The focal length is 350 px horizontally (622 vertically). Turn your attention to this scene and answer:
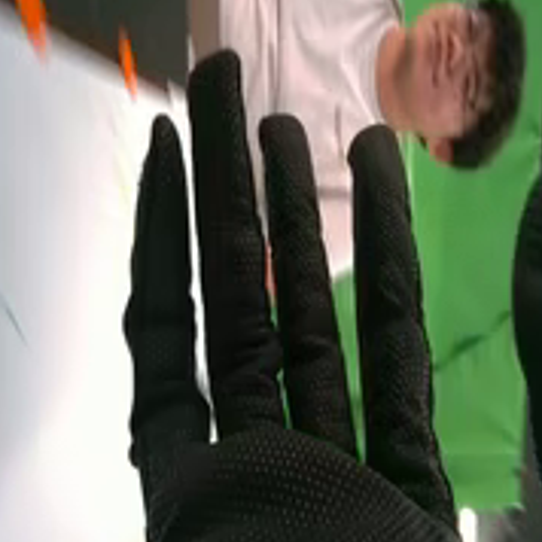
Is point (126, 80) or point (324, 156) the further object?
point (324, 156)

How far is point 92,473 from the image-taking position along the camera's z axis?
0.657 ft

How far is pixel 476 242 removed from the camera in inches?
51.04

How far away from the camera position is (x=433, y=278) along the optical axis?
1.316 metres

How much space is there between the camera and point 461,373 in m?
1.312

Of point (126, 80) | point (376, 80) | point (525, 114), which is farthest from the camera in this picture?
point (525, 114)

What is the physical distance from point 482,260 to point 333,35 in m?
0.925

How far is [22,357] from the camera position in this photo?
0.501 ft

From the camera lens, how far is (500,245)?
4.228ft

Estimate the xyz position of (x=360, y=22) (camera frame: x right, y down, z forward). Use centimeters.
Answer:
(19.4, -30.1, 73.5)

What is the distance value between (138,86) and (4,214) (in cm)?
12.4

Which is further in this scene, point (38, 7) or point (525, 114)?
point (525, 114)

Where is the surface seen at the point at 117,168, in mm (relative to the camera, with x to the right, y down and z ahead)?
(-98, -37, 225)

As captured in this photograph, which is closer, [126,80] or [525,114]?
[126,80]

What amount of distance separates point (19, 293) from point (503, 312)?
60.50 inches

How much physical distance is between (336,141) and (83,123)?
2.064 feet

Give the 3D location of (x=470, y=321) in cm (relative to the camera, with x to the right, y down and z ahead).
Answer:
(78.2, 11.1, 130.6)

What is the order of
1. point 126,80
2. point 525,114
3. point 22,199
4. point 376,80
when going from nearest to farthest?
point 22,199
point 126,80
point 376,80
point 525,114

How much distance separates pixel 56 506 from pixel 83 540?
0.094 feet

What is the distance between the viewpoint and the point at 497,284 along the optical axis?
129.5 cm

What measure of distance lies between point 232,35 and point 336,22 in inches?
8.70

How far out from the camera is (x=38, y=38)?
162 millimetres

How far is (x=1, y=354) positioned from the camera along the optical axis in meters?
0.142
